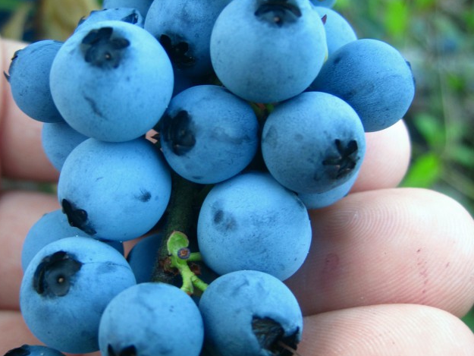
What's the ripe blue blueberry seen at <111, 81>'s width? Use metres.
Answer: 0.012 m
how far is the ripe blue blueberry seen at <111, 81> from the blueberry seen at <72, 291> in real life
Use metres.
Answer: 0.022 m
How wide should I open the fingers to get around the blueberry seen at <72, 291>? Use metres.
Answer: 0.012 m
